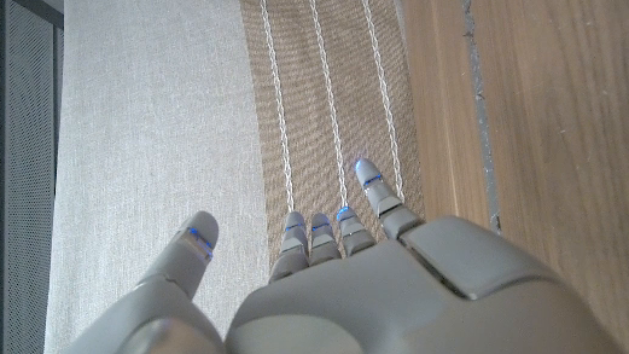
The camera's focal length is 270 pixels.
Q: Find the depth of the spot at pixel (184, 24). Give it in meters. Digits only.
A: 0.630
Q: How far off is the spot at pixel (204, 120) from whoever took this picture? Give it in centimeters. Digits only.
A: 57.8
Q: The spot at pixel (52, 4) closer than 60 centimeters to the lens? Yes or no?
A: no
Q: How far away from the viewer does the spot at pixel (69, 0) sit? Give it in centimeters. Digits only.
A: 69.1
